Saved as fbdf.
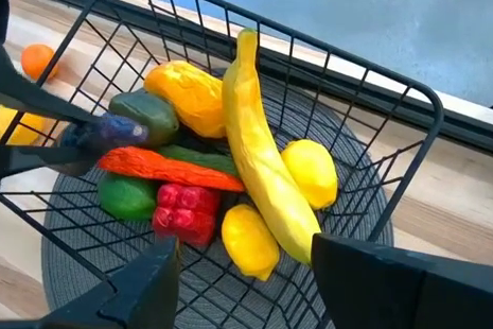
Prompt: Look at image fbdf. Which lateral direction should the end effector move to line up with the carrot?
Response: left

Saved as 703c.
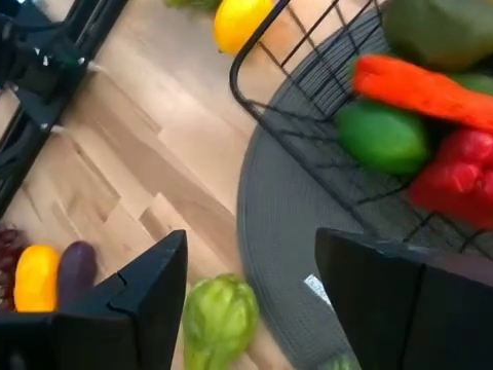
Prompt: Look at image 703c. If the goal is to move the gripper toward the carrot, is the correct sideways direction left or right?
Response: right

